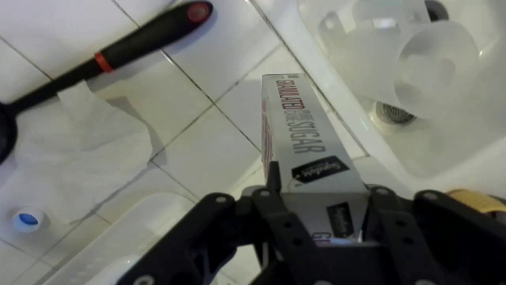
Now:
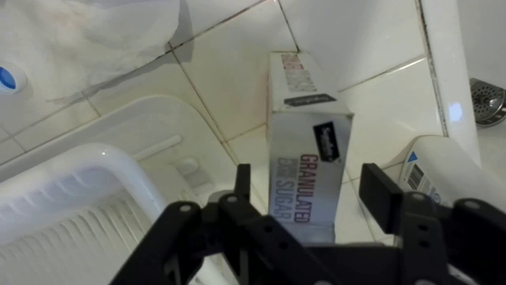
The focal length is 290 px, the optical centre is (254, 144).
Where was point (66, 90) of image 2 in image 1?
[78, 213]
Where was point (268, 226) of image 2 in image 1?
on the gripper
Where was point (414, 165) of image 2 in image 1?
hidden
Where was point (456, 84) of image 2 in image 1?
[359, 122]
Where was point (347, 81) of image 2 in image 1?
hidden
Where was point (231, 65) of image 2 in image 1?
[197, 157]
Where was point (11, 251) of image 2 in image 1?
out of view
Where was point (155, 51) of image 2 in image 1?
[139, 168]
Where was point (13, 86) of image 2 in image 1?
[35, 222]
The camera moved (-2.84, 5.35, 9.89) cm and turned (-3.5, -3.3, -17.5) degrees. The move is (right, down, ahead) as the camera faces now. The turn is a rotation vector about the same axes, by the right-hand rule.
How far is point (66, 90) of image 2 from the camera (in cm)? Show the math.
Same point in image 1: (78, 213)
Lens distortion: small
Without the rotation = (78, 213) rotated by (3.5, 3.3, 17.5) degrees = (92, 142)
Disparity in y = 142 − 90 = 52 px
Pixels from centre = 142 − 144 = -2 px
Depth = (focal length × move down − pixels from centre × move ahead) / disparity = (290 × 5.35 − (-2) × 9.89) / 52 = (1551.5 − (-19.78)) / 52 = 1571.28 / 52 = 30.2 cm
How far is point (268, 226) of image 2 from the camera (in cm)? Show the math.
Same point in image 1: it moves with the camera, so can't triangulate
Depth ≈ 9.6 cm
